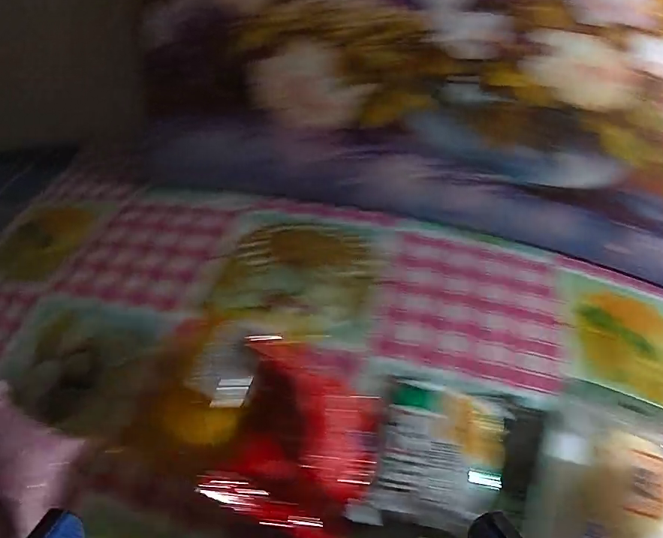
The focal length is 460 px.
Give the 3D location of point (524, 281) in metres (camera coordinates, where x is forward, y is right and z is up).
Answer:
(0.315, 0.140, -0.003)

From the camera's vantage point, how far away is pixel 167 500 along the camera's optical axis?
0.20m

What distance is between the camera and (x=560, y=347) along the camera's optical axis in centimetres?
27.1

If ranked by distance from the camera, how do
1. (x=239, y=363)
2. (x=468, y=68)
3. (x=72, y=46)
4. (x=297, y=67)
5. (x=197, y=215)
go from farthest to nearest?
1. (x=72, y=46)
2. (x=197, y=215)
3. (x=297, y=67)
4. (x=468, y=68)
5. (x=239, y=363)

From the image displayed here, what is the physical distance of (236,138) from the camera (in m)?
0.37

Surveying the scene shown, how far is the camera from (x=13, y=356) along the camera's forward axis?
26.5 cm

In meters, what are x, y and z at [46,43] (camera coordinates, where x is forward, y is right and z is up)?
(0.448, -0.329, 0.306)

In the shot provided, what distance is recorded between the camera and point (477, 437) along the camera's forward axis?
0.20 metres

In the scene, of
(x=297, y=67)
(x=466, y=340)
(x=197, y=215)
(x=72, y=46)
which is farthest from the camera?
(x=72, y=46)

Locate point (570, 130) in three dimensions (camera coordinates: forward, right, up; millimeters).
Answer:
(299, 176, 111)

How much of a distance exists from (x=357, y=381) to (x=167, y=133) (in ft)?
0.92

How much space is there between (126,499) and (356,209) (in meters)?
0.27

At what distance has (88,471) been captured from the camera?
0.20m

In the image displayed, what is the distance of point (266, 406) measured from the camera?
19.5 cm

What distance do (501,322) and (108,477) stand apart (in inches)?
9.97

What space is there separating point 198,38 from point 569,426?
374mm

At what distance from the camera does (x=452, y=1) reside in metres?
0.28

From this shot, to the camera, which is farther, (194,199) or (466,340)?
(194,199)

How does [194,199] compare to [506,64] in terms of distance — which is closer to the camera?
[506,64]

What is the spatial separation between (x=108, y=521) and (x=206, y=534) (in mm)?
53

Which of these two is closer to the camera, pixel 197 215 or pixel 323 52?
pixel 323 52

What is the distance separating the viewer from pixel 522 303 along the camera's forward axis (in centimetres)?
29.9

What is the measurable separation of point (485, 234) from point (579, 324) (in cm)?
10.5
